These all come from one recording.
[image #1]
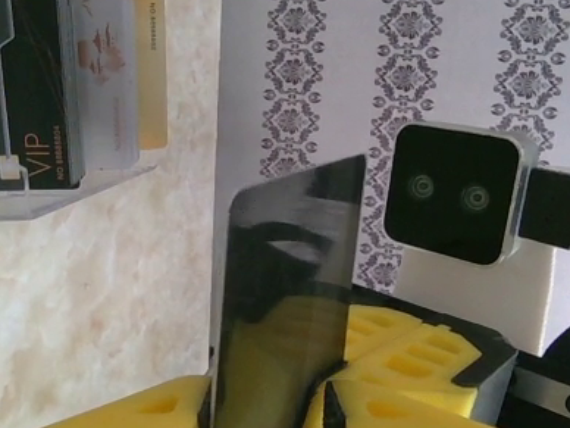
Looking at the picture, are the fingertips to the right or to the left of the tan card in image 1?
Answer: right
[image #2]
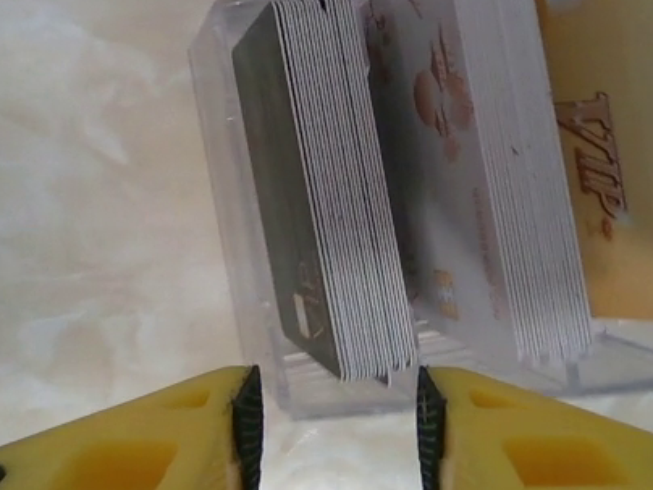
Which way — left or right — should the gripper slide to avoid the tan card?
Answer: left
